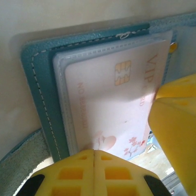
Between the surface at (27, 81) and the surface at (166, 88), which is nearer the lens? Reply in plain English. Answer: The surface at (27, 81) is in front.
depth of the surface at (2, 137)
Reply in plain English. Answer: Roughly 7.2 cm.
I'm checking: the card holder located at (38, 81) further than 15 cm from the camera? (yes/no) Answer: No
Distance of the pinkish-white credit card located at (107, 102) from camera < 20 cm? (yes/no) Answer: Yes
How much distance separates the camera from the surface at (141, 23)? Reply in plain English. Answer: Estimated at 7.6 cm.
